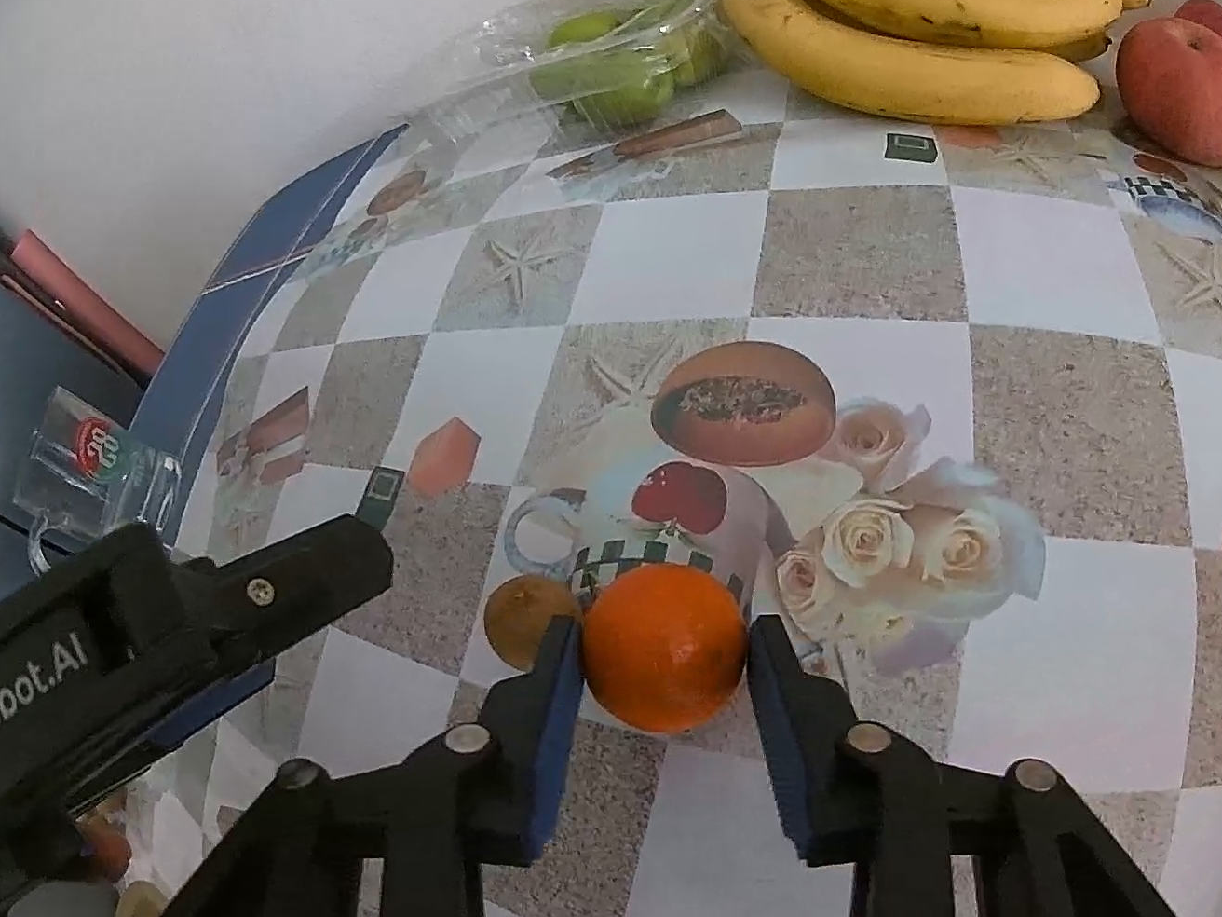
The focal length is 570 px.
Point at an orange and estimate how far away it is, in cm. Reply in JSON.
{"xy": [664, 633], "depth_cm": 10.9}
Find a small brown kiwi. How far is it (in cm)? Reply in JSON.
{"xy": [520, 608], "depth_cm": 13.5}
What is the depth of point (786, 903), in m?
0.104
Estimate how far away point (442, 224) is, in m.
0.255
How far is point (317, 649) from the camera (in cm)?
17.9
